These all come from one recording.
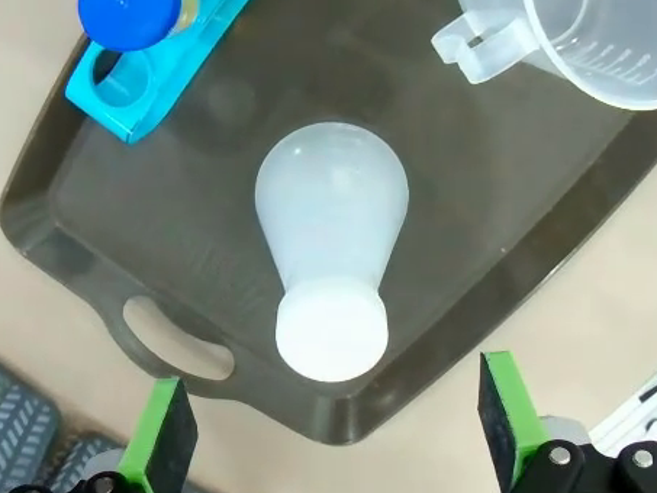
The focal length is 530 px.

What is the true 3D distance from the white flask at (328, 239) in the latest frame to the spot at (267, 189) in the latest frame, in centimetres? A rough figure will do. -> Just about 7 cm.
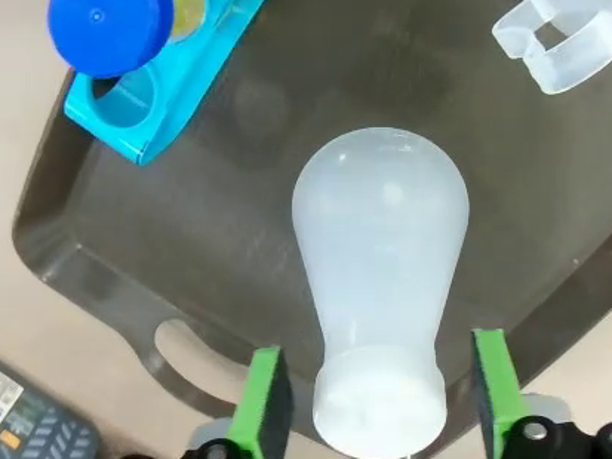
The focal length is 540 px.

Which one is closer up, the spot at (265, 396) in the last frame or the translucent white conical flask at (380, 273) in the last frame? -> It's the spot at (265, 396) in the last frame.
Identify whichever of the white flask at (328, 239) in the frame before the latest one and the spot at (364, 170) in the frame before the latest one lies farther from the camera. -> The spot at (364, 170) in the frame before the latest one is deeper.
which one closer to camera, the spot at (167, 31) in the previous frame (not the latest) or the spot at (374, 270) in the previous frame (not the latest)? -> Should be the spot at (167, 31) in the previous frame (not the latest).
